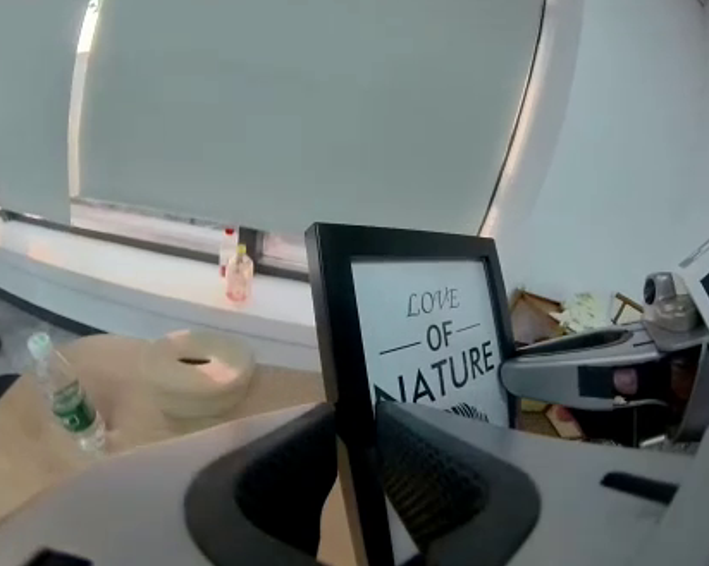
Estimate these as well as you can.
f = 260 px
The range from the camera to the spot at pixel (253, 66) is 777 mm.
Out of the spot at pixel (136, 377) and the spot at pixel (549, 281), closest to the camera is the spot at pixel (136, 377).
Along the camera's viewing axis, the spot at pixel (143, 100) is 779 mm out.
